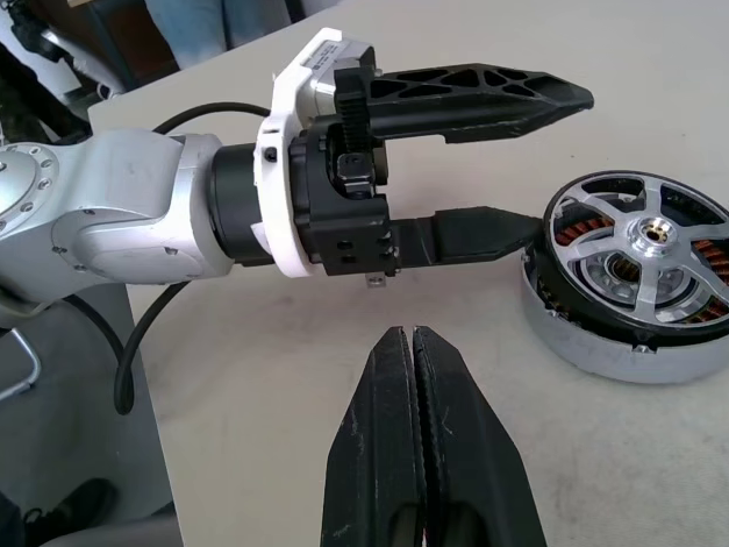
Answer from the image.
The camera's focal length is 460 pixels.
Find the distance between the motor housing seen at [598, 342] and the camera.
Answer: I'd say 17.7 centimeters.
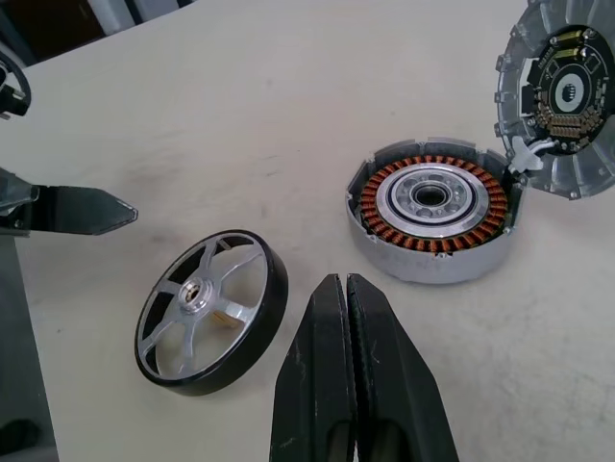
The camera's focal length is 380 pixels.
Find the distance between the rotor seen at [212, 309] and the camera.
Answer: I'd say 17.5 centimeters.
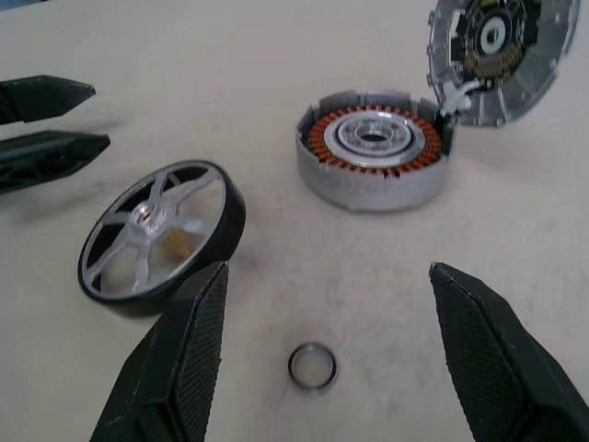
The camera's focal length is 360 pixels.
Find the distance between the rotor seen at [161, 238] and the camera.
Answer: I'd say 16.3 centimeters.
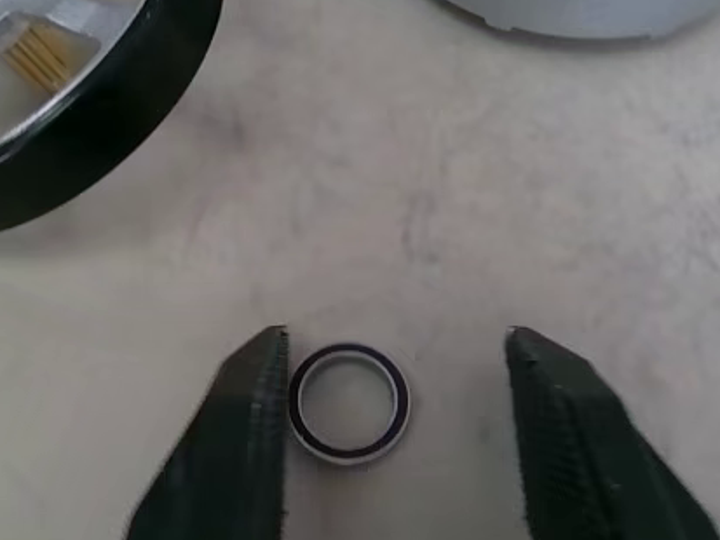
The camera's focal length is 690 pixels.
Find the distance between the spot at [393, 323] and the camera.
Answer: I'd say 12.1 centimeters.
